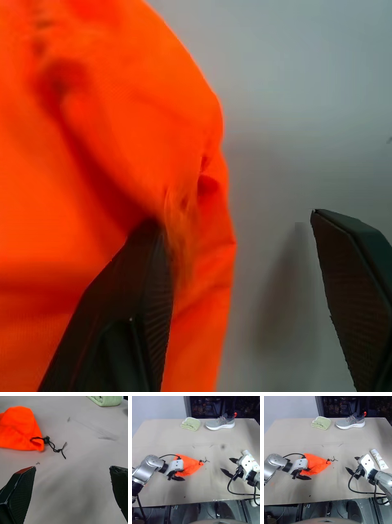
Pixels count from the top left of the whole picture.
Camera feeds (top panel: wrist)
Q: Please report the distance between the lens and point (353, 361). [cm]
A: 7.2 cm.
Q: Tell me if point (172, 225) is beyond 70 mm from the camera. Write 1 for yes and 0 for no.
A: 1
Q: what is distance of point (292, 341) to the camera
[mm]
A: 99 mm.
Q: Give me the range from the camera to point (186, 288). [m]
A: 0.101 m.
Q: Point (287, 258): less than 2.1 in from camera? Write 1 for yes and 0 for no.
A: 0
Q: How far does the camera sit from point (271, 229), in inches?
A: 4.0 in.
